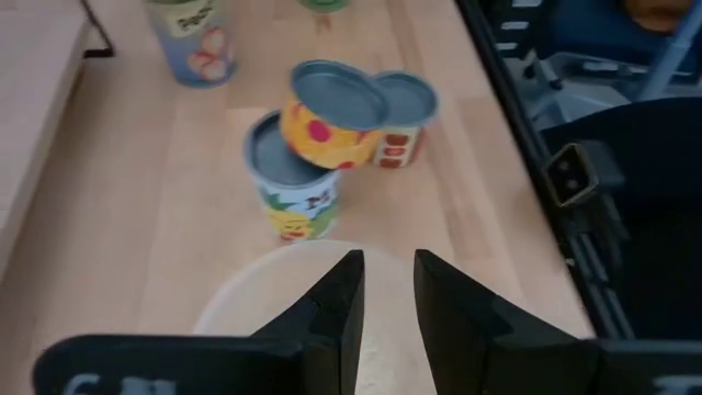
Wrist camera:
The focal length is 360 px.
1. Let me check the distance from the tomato can near (337, 108) to the mixed fruit can near (189, 21). In metres, please.
0.180
2. Can the hand, opened 0.03 m, get around the tomato can near (337, 108)? True or false?
false
